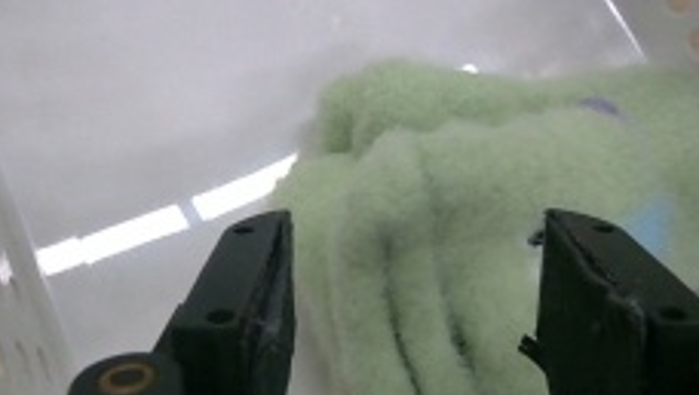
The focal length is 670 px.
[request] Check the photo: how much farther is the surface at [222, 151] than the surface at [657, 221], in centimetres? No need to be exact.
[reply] 4
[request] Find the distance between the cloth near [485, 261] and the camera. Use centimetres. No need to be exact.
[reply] 13
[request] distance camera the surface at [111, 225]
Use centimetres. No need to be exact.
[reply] 16
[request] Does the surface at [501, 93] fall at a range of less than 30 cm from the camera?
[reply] Yes
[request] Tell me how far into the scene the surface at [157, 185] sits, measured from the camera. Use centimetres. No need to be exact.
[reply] 17
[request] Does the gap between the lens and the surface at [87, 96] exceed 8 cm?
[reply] Yes
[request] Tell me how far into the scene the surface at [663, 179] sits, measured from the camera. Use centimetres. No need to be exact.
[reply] 16
